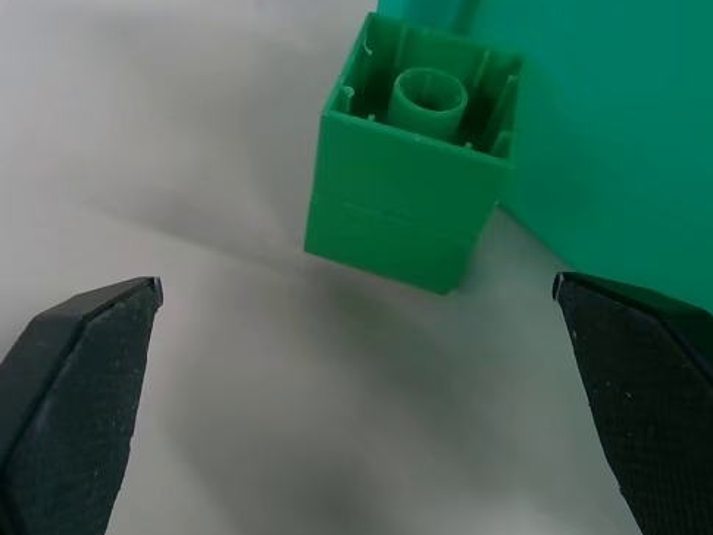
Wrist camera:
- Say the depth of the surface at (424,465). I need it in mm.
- From where the picture was taken, the surface at (424,465) is about 116mm away.
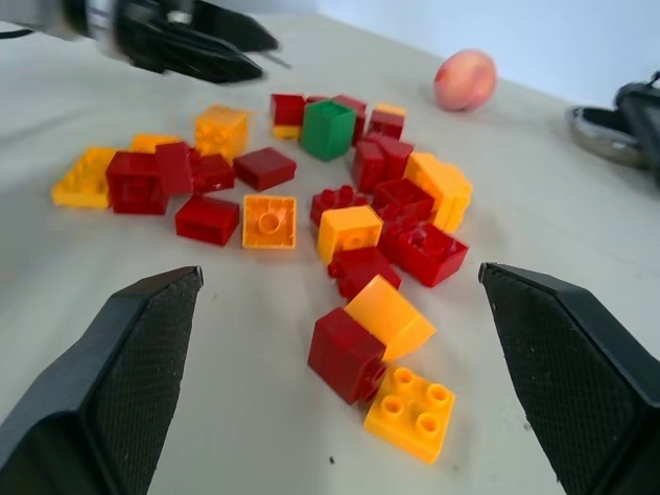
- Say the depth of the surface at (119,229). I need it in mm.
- From where the picture was taken, the surface at (119,229) is about 262mm away.
